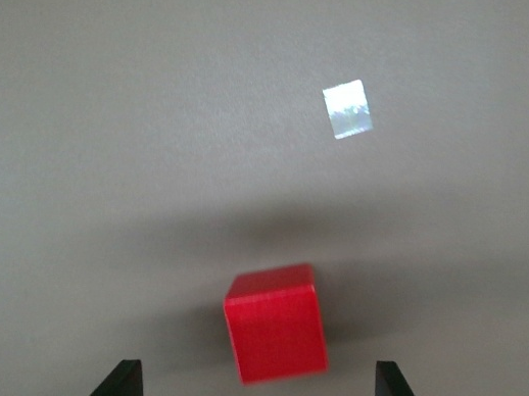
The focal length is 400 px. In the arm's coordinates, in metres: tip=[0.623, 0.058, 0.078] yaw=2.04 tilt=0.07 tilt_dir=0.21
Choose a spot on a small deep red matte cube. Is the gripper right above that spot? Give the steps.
Small deep red matte cube: at (272, 305)
Going straight down, the gripper lands at: (266, 328)
Error right in the image ≈ 0.004 m
Error up in the image ≈ 0.012 m
Image right, in the arm's axes = (cos(yaw), sin(yaw)) = (cos(2.04), sin(2.04)) = (-0.452, 0.892)
Image up, in the arm's axes = (-sin(yaw), cos(yaw)) = (-0.892, -0.452)
Move = error right · image right + error up · image up = 0.004 · (-0.452, 0.892) + 0.012 · (-0.892, -0.452) = (-0.013, -0.002) m
Goal = tip + move = (0.623, 0.058) + (-0.013, -0.002) = (0.610, 0.056) m
Distance to move = √((-0.013)² + (-0.002)²) = 0.013 m
Lined up (within 0.02 m)? 0.013 < 0.02, so yes
